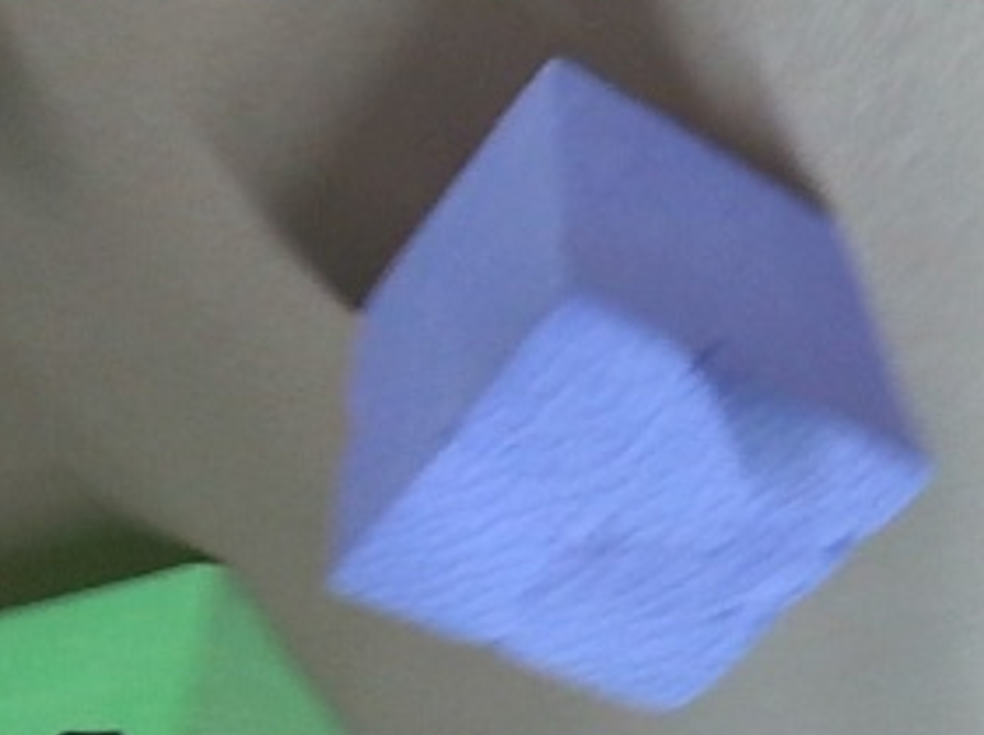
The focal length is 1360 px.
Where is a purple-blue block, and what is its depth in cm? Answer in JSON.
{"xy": [632, 425], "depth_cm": 16.7}
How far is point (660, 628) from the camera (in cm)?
18.9
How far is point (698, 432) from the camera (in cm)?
16.8
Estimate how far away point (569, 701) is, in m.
0.292
